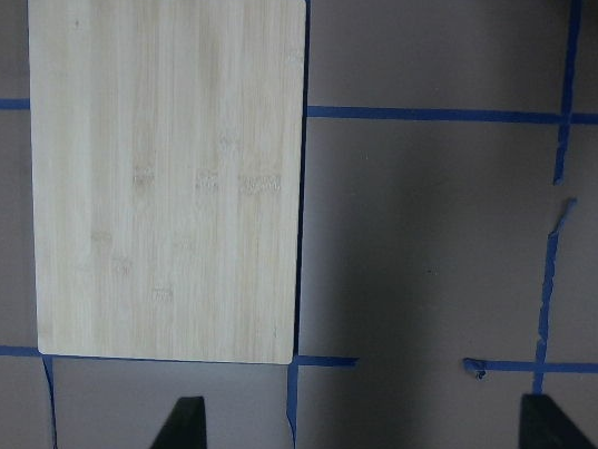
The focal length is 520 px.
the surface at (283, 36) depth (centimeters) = 44.9
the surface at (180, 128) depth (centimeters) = 46.3
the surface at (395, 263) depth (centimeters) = 48.2
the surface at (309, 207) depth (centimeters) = 48.0
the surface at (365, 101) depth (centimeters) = 46.2
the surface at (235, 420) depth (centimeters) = 51.3
